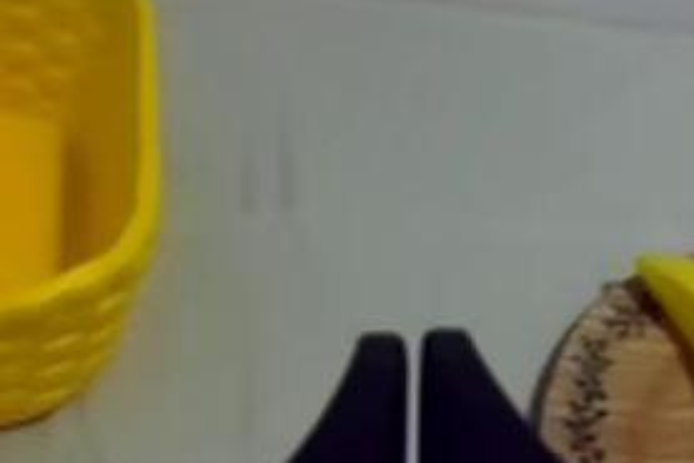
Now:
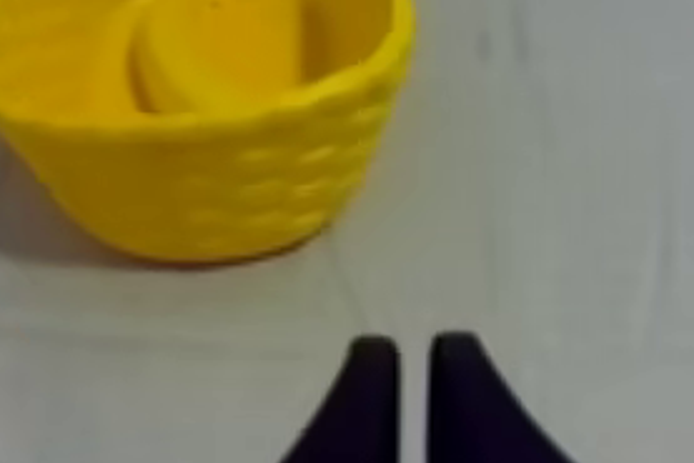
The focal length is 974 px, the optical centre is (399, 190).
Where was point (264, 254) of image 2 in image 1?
[18, 419]
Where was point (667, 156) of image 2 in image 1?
[432, 314]
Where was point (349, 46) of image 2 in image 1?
[105, 200]
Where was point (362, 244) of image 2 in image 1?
[116, 410]
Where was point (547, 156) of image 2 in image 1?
[307, 315]
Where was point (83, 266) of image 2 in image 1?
out of view
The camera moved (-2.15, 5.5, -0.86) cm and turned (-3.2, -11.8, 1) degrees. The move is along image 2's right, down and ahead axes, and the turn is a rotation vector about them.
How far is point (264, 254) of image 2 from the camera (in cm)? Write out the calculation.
In image 1: (18, 419)
Lens distortion: too large to triangulate
Estimated depth ≈ 46.3 cm
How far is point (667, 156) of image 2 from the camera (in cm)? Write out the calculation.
In image 1: (432, 314)
Lens distortion: too large to triangulate
Estimated depth ≈ 51.2 cm
